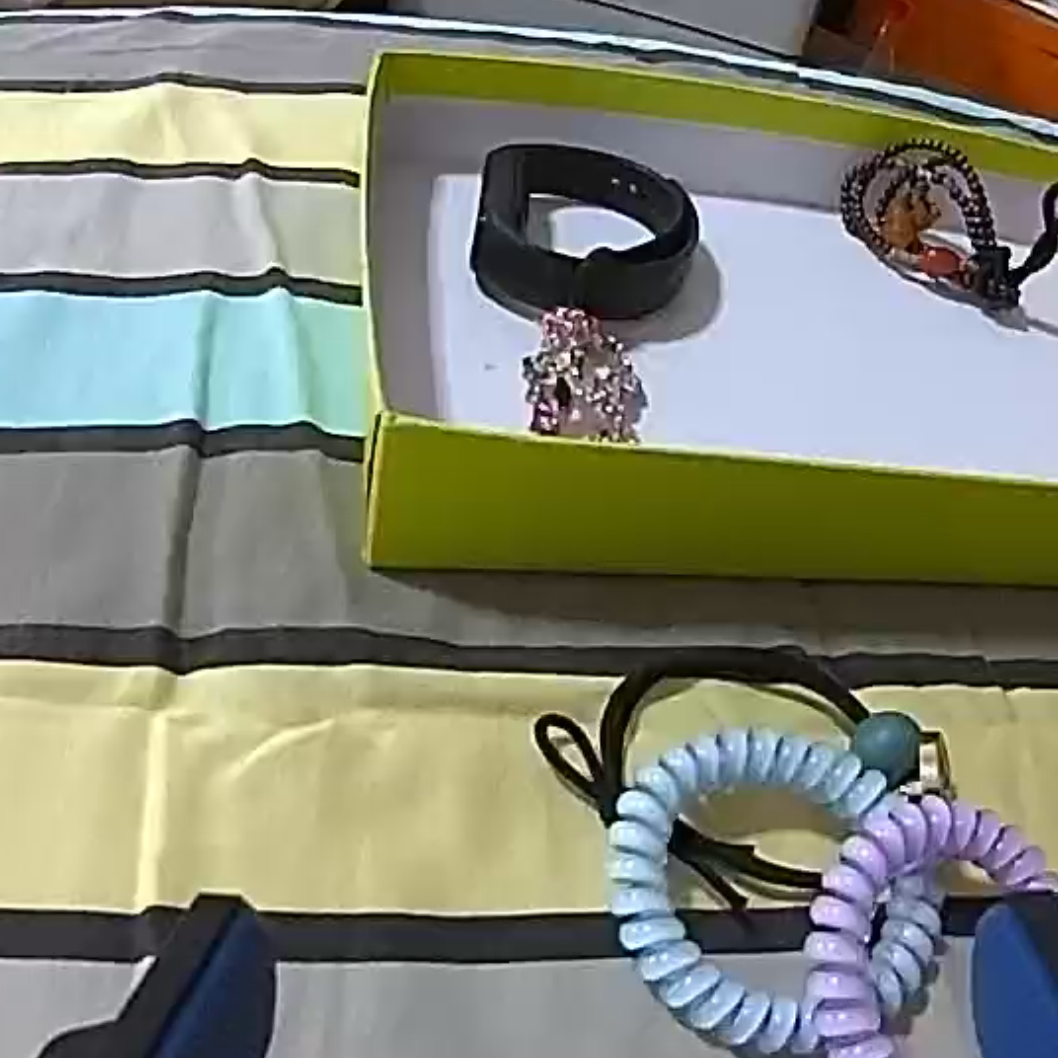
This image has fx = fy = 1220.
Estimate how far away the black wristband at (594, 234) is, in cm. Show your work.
Real span ≈ 5.1 cm
Edge pixels: (477, 215), (696, 251)
Apparent span = √((696 - 477)² + (251 - 215)²) = 222 px
Depth = focal length · real span / apparent span = 1220 · 5.1 / 222 = 28.0 cm
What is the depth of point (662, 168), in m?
0.322
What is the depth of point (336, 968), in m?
0.164
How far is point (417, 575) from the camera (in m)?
0.216
